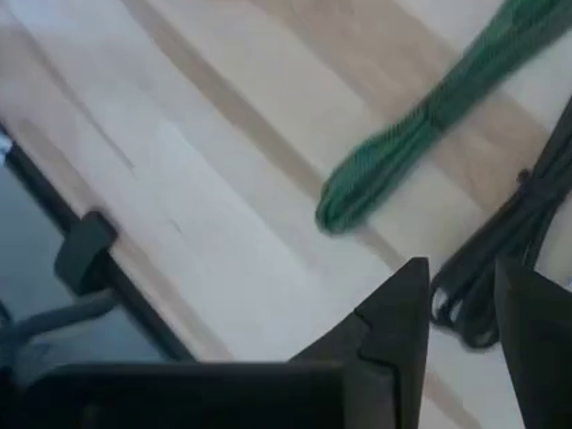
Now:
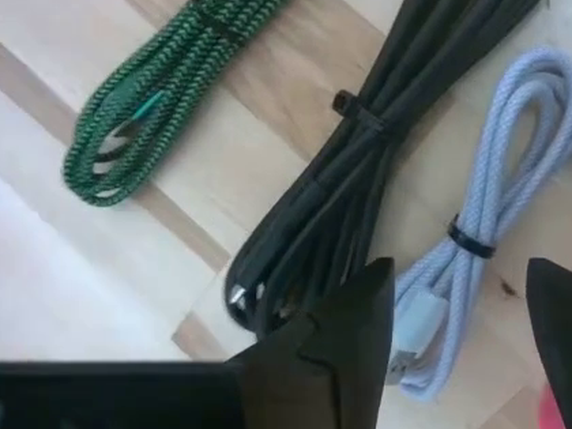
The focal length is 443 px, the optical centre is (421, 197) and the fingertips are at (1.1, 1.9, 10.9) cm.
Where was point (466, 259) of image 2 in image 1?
out of view
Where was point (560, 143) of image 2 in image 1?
out of view
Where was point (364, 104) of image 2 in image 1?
[536, 178]
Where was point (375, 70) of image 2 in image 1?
[544, 156]
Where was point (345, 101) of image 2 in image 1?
[526, 176]
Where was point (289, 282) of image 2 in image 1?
[478, 295]
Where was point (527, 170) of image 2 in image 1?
out of view
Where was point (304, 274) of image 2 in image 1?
[489, 295]
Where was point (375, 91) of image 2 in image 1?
[545, 170]
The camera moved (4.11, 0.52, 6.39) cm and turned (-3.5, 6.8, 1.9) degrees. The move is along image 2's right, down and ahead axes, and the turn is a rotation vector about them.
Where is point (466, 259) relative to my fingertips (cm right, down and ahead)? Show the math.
In image 1: out of view, so can't triangulate
Estimated depth ≈ 11.8 cm
Right of the camera = (x − centre x) × depth / focal length = (466 − 421) × 11.8 / 443 = 1.2 cm
Down from the camera = (y − centre y) × depth / focal length = (259 − 197) × 11.8 / 443 = 1.7 cm
Offset = (right, down, depth) − fingertips = (1.2, 1.7, 11.8) − (1.1, 1.9, 10.9) = (0.1, -0.2, 0.9) cm
Between the fingers? maybe
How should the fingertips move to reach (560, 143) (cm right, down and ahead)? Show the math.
In image 1: out of view, so can't triangulate
Estimated depth ≈ 11.8 cm
Right of the camera = (x − centre x) × depth / focal length = (560 − 421) × 11.8 / 443 = 3.7 cm
Down from the camera = (y − centre y) × depth / focal length = (143 − 197) × 11.8 / 443 = -1.4 cm
Offset = (right, down, depth) − fingertips = (3.7, -1.4, 11.8) − (1.1, 1.9, 10.9) = (2.6, -3.3, 0.9) cm
Between the fingers? no
